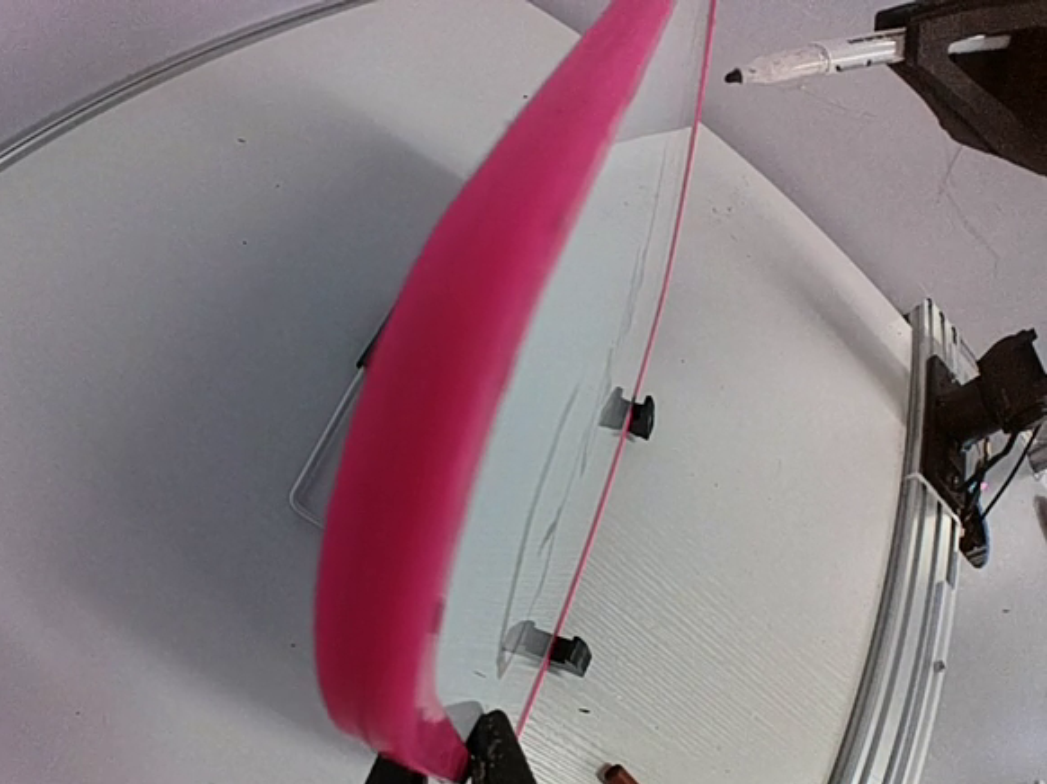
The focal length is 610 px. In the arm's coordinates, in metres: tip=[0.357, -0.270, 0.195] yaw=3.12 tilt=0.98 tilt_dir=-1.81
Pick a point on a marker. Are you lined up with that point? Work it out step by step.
Marker: pixel (837, 54)
Spot straight below the gripper: (327, 725)
Offset right in the picture ≈ 0.086 m
Offset up in the picture ≈ 0.149 m
Picture right, in the arm's axes = (cos(yaw), sin(yaw)) = (cos(3.12), sin(3.12)) = (-1.000, 0.022)
Picture up, in the arm's axes = (-sin(yaw), cos(yaw)) = (-0.022, -1.000)
Move = offset right × picture right + offset up × picture up = 0.086 × (-1.000, 0.022) + 0.149 × (-0.022, -1.000) = (-0.089, -0.147) m
Target = tip + move = (0.357, -0.270) + (-0.089, -0.147) = (0.268, -0.417) m
Distance to move = √((-0.089)² + (-0.147)²) = 0.172 m
Lined up (within 0.02 m)? 0.172 ≥ 0.02, so no
